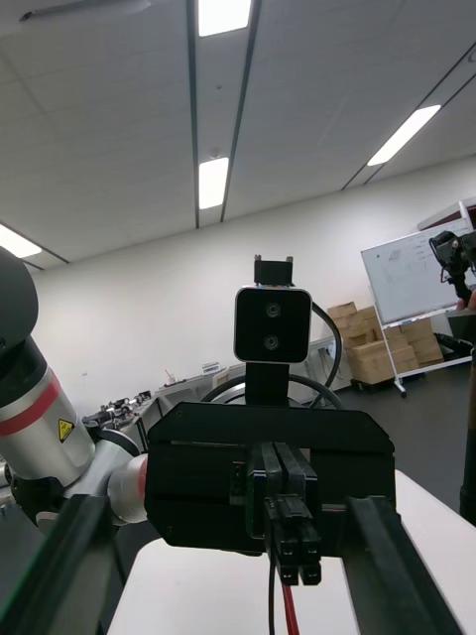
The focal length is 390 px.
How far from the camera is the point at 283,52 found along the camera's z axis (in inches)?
89.19

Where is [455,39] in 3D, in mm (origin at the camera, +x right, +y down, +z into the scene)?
(1502, -1881, 2597)

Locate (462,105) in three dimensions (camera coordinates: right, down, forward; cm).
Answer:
(214.9, -198.9, 359.9)

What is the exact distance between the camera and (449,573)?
24.78 inches

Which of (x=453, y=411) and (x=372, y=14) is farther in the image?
(x=453, y=411)

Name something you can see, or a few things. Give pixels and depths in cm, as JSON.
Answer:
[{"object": "whiteboard", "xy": [405, 283], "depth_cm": 421.7}]

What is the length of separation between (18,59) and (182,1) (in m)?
0.808

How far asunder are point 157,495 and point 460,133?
17.322 ft

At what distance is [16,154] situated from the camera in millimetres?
2491

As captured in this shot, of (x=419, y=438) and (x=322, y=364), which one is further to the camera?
(x=322, y=364)

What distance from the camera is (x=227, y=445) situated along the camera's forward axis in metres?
0.186

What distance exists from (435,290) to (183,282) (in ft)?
9.468

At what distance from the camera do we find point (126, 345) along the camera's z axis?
4732 mm

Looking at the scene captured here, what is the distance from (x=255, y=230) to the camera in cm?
499.8

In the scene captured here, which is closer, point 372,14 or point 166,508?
point 166,508

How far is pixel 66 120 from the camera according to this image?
2311mm

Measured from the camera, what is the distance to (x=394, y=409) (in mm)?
3815

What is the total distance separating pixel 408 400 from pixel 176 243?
3231 millimetres
